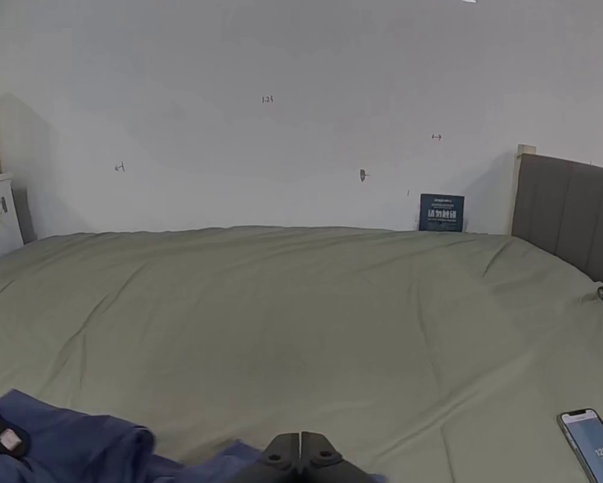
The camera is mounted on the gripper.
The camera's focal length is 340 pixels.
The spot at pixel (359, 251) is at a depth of 90.8 cm.
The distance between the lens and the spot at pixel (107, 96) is 119.6 cm.
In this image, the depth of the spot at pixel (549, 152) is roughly 110.6 cm.
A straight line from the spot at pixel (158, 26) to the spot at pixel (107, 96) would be 35.5 cm long.
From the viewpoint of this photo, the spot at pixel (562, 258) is 77.1 cm away.
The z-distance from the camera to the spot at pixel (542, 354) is 42.7 cm.
